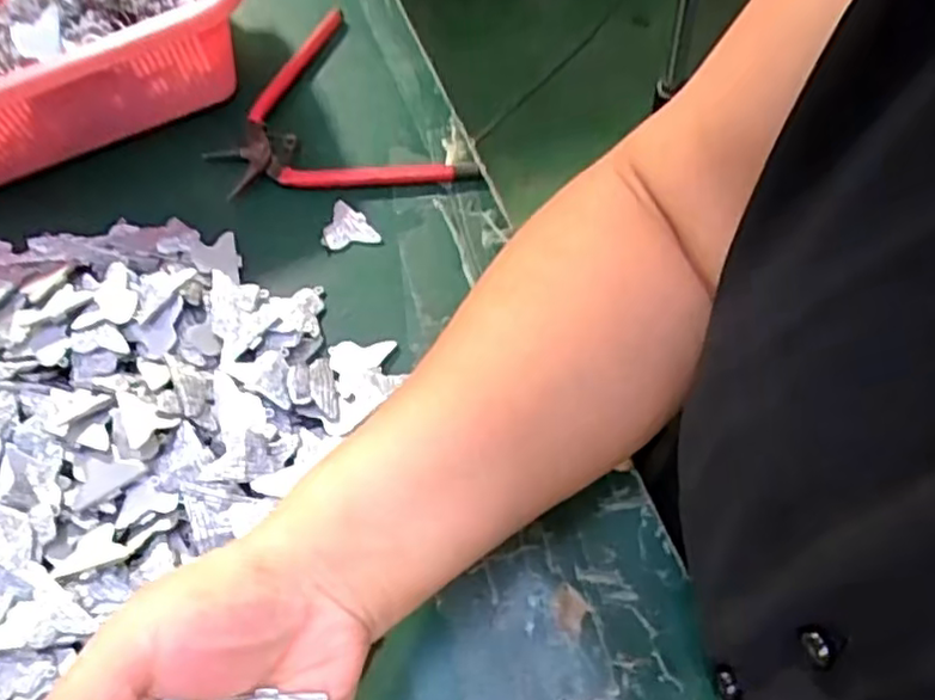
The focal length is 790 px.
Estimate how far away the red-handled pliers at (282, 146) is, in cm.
43.8
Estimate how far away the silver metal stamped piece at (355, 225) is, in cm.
40.8
